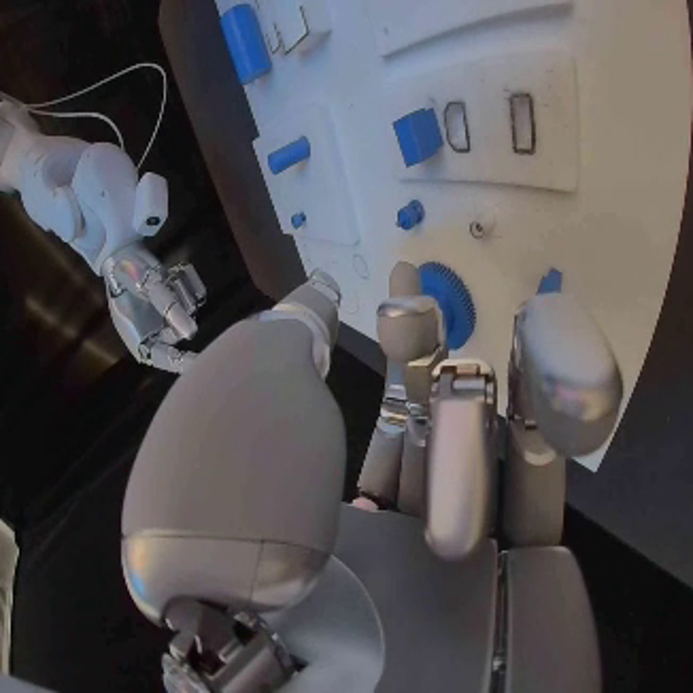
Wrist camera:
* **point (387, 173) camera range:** 20 centimeters.
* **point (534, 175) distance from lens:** 11 centimeters.
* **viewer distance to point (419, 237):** 21 centimeters.
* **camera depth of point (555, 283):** 13 centimeters.
